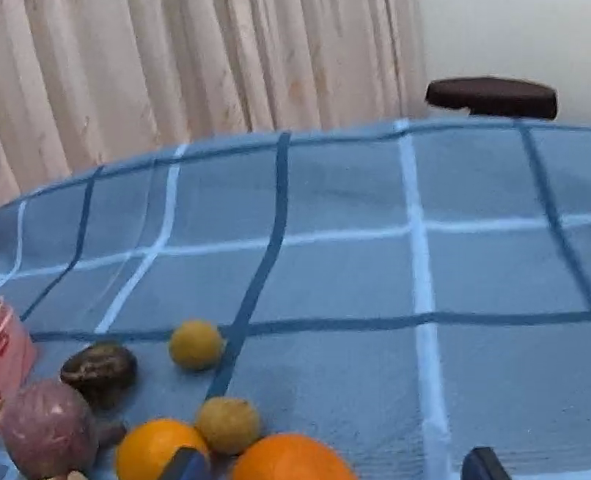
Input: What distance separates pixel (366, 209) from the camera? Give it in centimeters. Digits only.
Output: 34.6
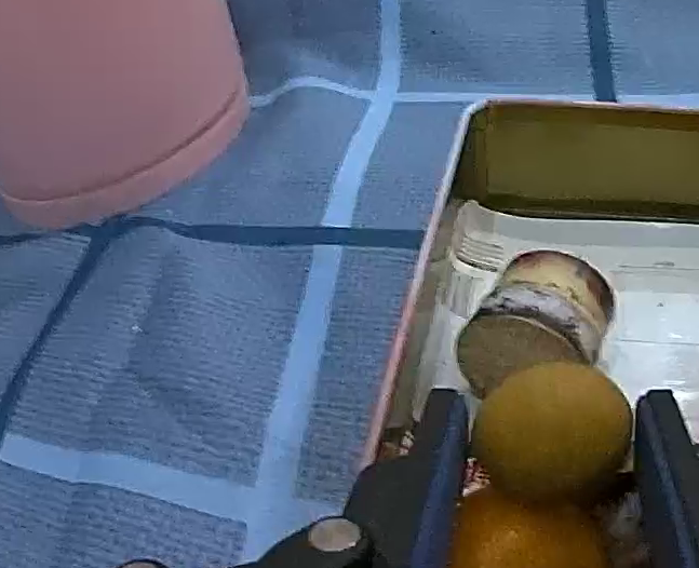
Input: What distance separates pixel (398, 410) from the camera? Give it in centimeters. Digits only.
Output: 13.3
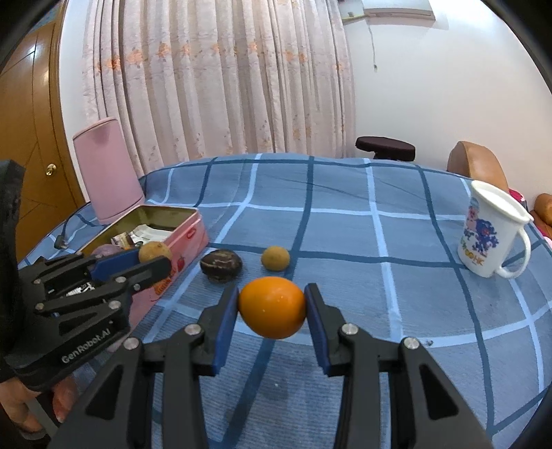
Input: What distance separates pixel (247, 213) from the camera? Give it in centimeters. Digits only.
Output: 32.5
